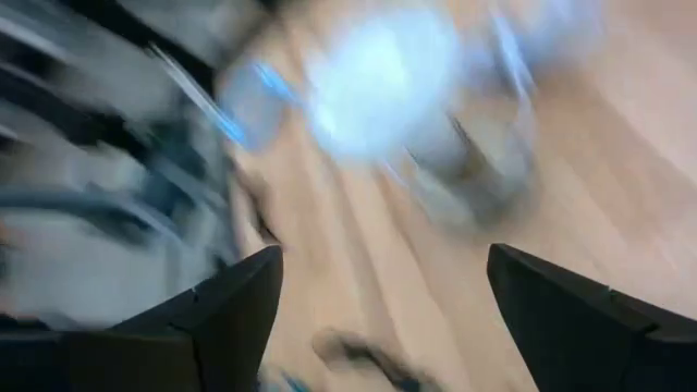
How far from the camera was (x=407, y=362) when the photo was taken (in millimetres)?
294

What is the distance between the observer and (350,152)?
0.181 metres

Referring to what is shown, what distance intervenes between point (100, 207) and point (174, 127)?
73.1cm

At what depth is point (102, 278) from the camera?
9.651 feet

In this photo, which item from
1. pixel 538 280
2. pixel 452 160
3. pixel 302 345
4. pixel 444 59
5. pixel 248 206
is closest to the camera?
pixel 538 280

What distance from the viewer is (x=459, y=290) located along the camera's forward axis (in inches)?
11.19

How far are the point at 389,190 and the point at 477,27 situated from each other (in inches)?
7.13

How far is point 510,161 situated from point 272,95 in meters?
0.372

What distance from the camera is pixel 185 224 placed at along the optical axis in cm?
136.9

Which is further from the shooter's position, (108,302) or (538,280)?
(108,302)

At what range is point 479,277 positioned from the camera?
0.277 meters

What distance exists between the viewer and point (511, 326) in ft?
0.307

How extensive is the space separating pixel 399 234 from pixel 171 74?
0.513m

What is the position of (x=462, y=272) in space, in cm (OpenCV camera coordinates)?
(9.2, 6.1, 28.7)

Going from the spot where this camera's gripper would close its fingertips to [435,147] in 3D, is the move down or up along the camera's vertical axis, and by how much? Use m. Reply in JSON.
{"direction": "up", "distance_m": 0.051}

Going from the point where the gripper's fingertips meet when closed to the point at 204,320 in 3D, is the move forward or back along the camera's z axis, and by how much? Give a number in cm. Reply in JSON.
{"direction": "back", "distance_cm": 4.8}

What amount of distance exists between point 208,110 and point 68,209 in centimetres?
96.1

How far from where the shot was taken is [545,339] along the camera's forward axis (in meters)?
0.079

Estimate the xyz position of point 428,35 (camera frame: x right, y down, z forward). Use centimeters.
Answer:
(3.6, -7.5, 16.1)

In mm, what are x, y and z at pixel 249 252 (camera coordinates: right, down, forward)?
(-133, 72, 467)

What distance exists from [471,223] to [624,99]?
0.139 metres

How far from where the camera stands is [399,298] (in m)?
0.315

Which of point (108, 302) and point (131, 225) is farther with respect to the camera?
point (108, 302)

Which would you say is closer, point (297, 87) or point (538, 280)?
point (538, 280)

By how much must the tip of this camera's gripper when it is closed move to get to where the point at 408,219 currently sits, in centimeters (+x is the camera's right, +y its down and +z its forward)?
(4.5, 0.2, 22.2)

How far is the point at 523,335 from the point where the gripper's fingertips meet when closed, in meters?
0.043

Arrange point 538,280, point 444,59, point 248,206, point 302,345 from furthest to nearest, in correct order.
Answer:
point 248,206 > point 302,345 > point 444,59 > point 538,280
